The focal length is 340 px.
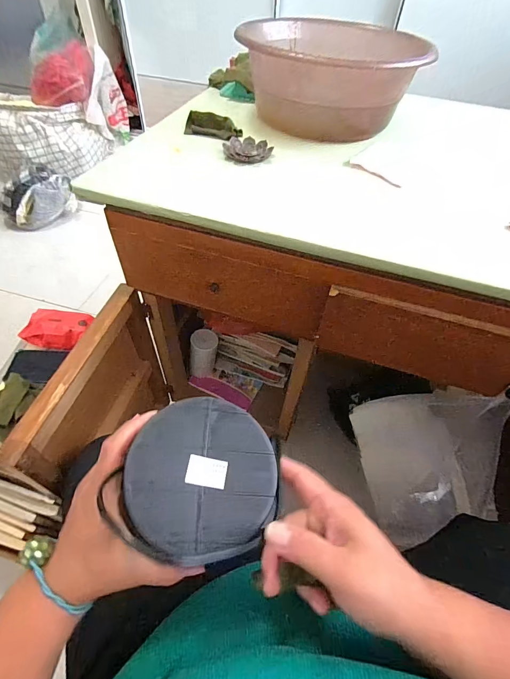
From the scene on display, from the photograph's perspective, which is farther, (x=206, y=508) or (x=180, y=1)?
(x=180, y=1)

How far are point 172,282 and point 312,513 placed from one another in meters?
0.38

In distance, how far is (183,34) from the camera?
1573mm

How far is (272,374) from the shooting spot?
93.4 centimetres

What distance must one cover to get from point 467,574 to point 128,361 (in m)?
0.71

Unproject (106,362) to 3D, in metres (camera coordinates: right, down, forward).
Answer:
(-0.280, 0.044, 0.640)

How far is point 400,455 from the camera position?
675 millimetres

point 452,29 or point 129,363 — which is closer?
point 129,363

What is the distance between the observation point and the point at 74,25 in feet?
6.33

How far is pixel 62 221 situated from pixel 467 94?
1982 millimetres

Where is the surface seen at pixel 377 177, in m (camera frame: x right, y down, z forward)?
(0.174, -0.229, 0.479)

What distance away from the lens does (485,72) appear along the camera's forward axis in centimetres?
142.3

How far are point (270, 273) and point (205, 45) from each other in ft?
5.72

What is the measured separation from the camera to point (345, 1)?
132.6 centimetres

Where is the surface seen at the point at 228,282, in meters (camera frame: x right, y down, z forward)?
(-0.038, -0.083, 0.488)

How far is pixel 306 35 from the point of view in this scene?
616 mm

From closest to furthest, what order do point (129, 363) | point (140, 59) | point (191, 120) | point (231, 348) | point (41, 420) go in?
point (41, 420) → point (191, 120) → point (129, 363) → point (231, 348) → point (140, 59)

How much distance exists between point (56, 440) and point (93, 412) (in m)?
0.09

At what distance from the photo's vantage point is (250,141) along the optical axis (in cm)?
51.8

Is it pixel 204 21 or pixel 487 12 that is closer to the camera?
pixel 487 12

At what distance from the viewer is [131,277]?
548 millimetres

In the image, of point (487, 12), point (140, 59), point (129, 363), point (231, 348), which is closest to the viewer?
point (129, 363)

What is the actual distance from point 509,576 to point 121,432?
0.63 meters
